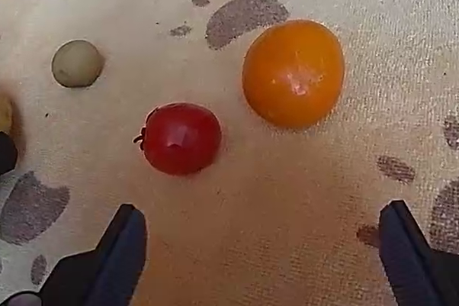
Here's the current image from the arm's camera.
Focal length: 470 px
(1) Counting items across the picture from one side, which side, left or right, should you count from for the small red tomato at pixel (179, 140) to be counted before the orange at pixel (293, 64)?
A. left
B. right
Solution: A.
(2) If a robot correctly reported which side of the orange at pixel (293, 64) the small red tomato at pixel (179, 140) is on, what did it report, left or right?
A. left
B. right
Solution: A.
